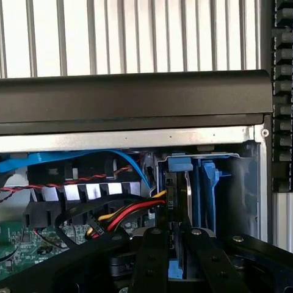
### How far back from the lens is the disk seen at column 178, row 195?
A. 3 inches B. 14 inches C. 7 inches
C

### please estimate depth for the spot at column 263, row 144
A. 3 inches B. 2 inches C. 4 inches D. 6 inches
D

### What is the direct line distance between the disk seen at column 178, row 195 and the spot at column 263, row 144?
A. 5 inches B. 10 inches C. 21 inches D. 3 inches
D

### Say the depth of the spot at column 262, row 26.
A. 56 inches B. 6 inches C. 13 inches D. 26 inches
C

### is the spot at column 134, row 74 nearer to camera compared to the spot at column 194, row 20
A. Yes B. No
A

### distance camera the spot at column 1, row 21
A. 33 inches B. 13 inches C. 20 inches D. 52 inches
B

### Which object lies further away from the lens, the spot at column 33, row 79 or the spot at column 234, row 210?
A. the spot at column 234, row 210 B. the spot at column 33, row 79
A

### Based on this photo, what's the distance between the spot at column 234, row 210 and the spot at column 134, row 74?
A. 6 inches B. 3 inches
A

